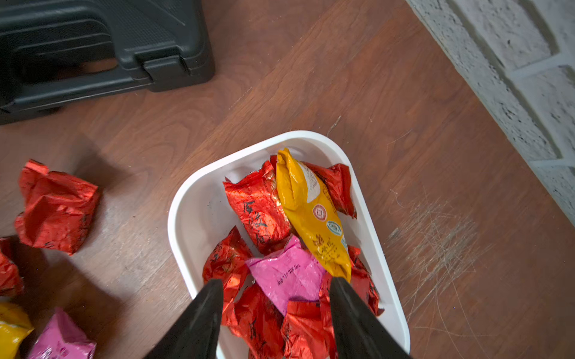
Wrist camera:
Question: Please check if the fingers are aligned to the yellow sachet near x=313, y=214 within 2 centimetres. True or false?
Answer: False.

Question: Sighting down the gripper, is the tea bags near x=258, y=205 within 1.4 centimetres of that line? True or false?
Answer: False.

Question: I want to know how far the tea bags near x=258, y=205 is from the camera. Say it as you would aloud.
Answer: Twenty centimetres.

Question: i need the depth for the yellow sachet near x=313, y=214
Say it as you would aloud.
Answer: Seventeen centimetres.

